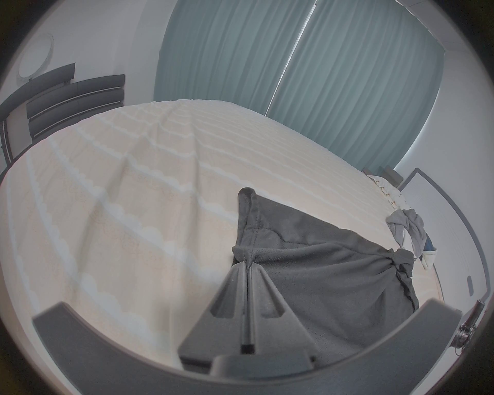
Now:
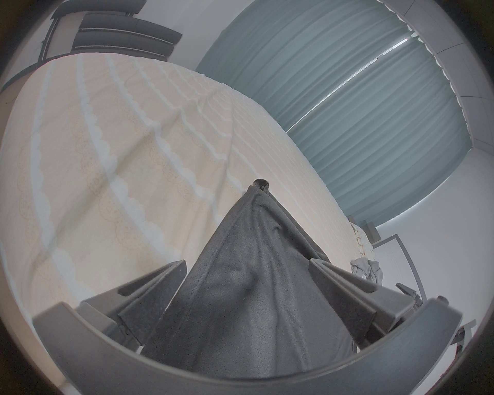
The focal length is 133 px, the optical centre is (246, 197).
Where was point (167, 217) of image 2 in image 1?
[142, 299]
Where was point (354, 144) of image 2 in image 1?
[337, 96]
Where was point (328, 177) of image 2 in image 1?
[326, 140]
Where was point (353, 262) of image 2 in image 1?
[388, 220]
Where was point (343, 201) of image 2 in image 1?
[351, 157]
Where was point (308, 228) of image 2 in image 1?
[328, 213]
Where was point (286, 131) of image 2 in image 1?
[265, 113]
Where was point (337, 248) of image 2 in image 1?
[367, 214]
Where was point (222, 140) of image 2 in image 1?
[185, 164]
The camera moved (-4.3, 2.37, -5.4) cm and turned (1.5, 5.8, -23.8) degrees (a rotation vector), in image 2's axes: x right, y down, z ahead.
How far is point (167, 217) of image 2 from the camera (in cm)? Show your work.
In image 1: (142, 299)
Lens distortion: too large to triangulate
Depth: about 11.6 cm
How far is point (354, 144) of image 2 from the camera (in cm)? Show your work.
In image 1: (337, 96)
Lens distortion: too large to triangulate
Depth: about 115.8 cm
